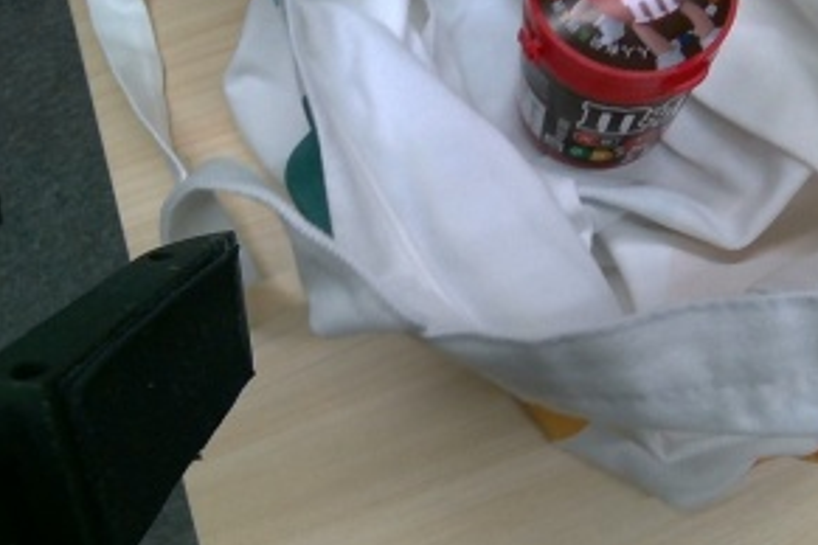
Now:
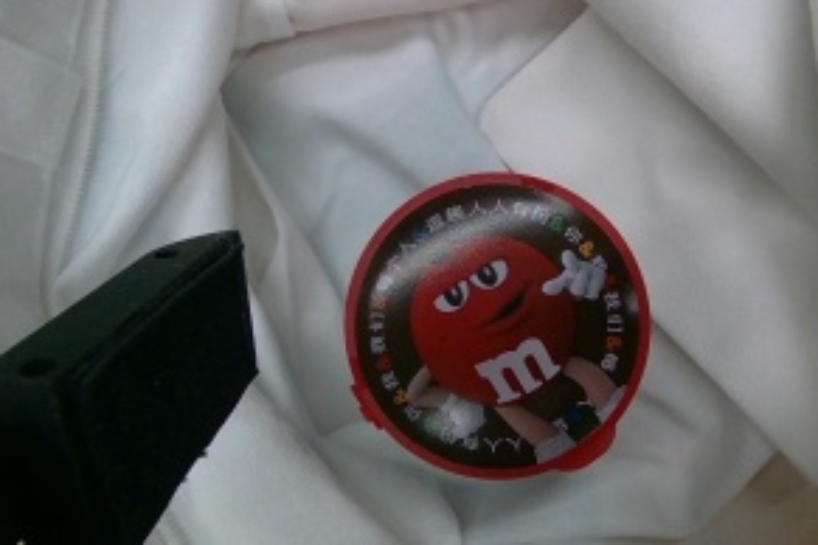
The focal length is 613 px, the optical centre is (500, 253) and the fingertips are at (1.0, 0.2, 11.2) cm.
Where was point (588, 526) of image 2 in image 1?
[666, 211]
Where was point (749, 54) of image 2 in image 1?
out of view
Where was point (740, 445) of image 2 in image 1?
[780, 180]
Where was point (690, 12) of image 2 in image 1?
out of view
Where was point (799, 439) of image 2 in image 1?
out of view
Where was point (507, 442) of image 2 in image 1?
[638, 51]
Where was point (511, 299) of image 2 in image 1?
out of view
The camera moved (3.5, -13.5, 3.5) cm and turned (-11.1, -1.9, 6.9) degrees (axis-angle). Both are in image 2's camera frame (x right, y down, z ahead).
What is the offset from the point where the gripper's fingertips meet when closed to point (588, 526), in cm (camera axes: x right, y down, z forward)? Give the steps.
Same point in image 1: (666, 211)
Lens distortion: small
Without the rotation = (666, 211) rotated by (11.1, 1.9, -6.9) degrees = (681, 66)
Shift in y = 66 - 526 = -460 px
Pixels from centre = 66 - 253 = -187 px
Depth = (focal length · move down - pixels from centre · move ahead) / shift = (613 · (-13.5) - (-187) · 3.5) / (-460) = (-8275.5 - (-654.5)) / (-460) = -7621 / (-460) = 16.6 cm
Right of the camera = (x - centre x) · depth / focal length = (588 - 500) · 16.6 / 613 = 2.4 cm
Down from the camera = (y - centre y) · depth / focal length = (526 - 253) · 16.6 / 613 = 7.4 cm
From the fingertips = (right, down, depth) - fingertips = (2.4, 7.4, 16.6) - (1.0, 0.2, 11.2) = (1.4, 7.2, 5.4) cm
Would the fingertips close on that exact spot? no
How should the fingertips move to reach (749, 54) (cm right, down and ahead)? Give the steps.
Same point in image 1: out of view, so can't triangulate
Depth ≈ 16.6 cm
Right of the camera = (x - centre x) · depth / focal length = (749 - 500) · 16.6 / 613 = 6.7 cm
Down from the camera = (y - centre y) · depth / focal length = (54 - 253) · 16.6 / 613 = -5.4 cm
From the fingertips = (right, down, depth) - fingertips = (6.7, -5.4, 16.6) - (1.0, 0.2, 11.2) = (5.7, -5.6, 5.4) cm
Would the fingertips close on that exact spot? no
